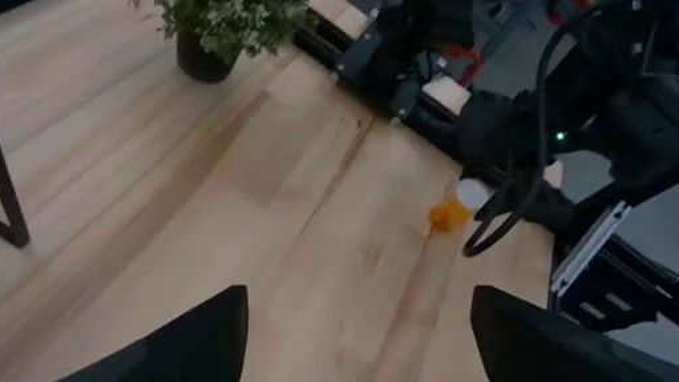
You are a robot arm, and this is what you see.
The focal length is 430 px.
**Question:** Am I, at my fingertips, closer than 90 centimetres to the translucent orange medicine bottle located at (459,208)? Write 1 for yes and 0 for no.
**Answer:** 1

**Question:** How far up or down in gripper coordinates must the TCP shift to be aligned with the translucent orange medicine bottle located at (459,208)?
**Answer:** down 9.4 centimetres

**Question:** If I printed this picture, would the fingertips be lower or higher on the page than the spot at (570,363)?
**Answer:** higher

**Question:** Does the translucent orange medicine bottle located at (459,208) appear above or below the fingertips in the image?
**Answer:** above

